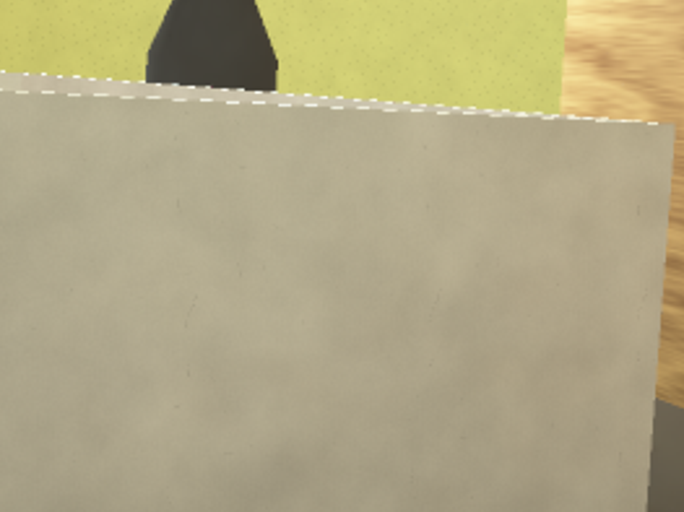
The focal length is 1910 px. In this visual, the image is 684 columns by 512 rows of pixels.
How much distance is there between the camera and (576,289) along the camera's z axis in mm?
658

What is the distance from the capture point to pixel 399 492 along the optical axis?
2.064ft

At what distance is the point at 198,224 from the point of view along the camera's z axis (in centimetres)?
58.1

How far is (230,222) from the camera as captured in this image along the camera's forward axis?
0.586 meters

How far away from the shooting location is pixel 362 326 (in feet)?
2.017

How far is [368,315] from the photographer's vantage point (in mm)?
615

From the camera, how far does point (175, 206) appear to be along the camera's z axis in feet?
1.891

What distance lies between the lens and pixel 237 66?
1094 millimetres
